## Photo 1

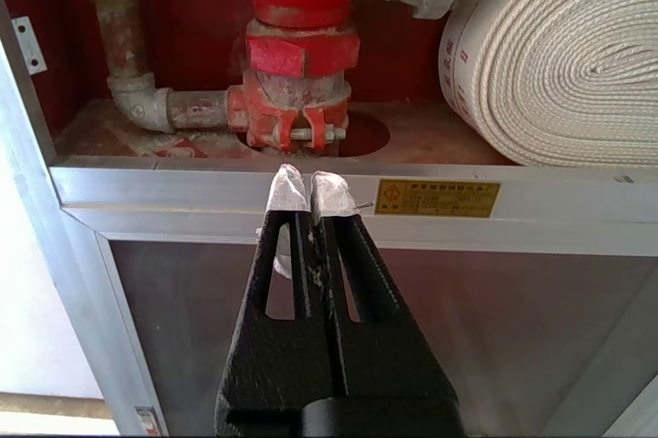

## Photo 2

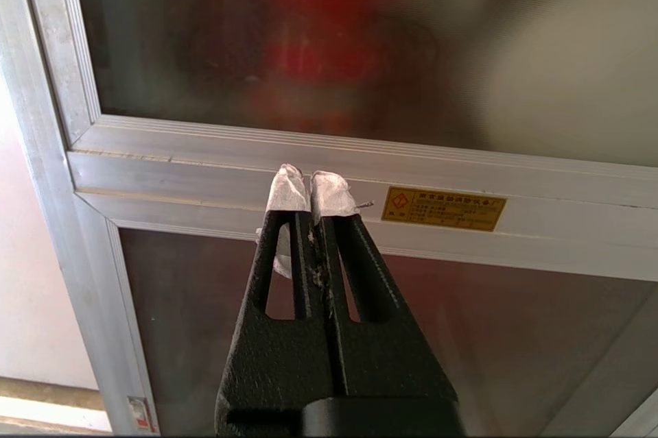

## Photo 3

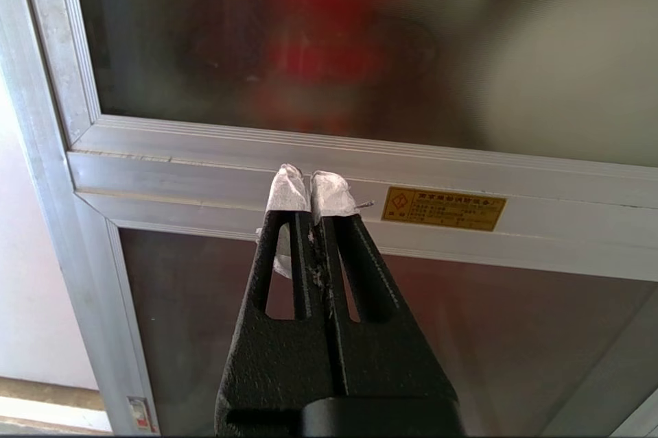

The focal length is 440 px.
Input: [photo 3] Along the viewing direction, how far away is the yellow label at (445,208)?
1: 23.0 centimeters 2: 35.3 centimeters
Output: 2
